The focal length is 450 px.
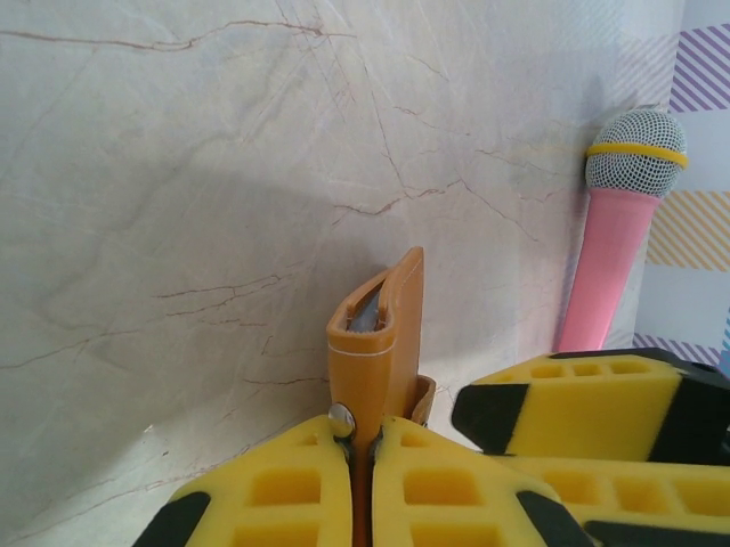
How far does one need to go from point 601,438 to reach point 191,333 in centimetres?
12.1

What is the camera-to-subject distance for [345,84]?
0.122 m

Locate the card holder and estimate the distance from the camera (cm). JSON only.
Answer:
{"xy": [381, 343], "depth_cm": 7.8}

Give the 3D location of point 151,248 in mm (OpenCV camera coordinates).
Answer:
(-42, -5, 90)

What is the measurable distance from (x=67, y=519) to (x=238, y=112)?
0.090 metres

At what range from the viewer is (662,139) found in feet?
0.797

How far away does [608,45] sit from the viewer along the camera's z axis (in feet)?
0.926

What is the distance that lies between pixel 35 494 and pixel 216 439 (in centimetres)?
3.7

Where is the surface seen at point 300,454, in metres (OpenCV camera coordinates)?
(-0.009, 0.029, 0.073)

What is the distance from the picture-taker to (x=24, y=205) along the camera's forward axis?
0.241ft

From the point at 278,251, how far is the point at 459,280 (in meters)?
0.094

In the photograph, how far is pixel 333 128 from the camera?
0.397 ft

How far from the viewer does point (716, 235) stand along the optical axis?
0.497m

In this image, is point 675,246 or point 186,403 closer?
point 186,403

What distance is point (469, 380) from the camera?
205 millimetres

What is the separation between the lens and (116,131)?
82 millimetres

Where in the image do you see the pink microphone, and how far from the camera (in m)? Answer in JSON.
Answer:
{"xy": [607, 262], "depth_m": 0.264}

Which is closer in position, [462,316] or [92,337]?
[92,337]

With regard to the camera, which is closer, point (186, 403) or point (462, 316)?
point (186, 403)
